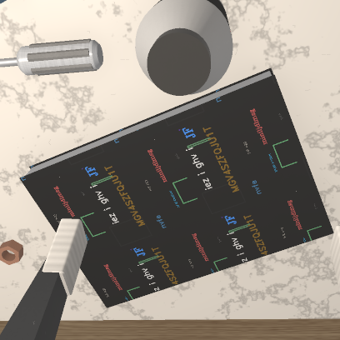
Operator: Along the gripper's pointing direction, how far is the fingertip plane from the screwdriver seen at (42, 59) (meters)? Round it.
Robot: 0.18 meters
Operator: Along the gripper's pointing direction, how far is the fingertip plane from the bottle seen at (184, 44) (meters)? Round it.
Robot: 0.08 meters
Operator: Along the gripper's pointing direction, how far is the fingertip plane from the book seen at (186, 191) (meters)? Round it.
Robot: 0.15 meters
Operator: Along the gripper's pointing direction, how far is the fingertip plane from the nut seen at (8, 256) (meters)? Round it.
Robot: 0.14 meters
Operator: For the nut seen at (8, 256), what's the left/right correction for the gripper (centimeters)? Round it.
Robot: 19 centimeters to the left
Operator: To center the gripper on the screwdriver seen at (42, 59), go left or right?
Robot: left
